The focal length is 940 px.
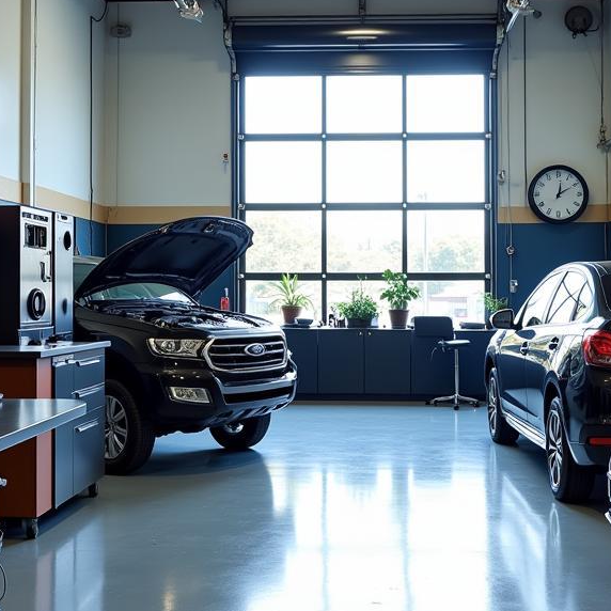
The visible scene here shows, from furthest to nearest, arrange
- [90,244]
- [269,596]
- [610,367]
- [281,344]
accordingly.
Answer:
[90,244]
[281,344]
[610,367]
[269,596]

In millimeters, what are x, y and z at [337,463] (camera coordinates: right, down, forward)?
(240, 1181, 7143)

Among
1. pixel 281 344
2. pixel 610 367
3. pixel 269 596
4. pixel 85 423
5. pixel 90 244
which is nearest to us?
pixel 269 596

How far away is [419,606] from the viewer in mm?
3796

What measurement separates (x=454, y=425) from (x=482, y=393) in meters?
2.26

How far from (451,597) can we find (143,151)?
31.1ft

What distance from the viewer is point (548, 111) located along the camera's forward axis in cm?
1205

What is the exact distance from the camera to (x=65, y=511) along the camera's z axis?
5657 mm

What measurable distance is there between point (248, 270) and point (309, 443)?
4621mm

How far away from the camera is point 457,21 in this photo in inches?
469

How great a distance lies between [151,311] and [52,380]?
1683 millimetres

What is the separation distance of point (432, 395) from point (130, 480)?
5455mm

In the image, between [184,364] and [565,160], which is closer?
[184,364]

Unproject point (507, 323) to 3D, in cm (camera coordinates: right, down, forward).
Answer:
(150, 13, 693)

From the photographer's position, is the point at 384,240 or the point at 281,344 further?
the point at 384,240

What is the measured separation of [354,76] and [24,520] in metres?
8.57

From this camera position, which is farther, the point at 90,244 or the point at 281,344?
the point at 90,244

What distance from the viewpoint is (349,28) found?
38.9 feet

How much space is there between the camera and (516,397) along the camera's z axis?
6.84 meters

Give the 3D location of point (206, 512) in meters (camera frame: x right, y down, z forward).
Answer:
(-0.56, 1.18, 5.50)

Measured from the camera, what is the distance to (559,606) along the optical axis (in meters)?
3.75

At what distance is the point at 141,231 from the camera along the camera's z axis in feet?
40.4

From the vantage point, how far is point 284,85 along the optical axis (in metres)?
12.4
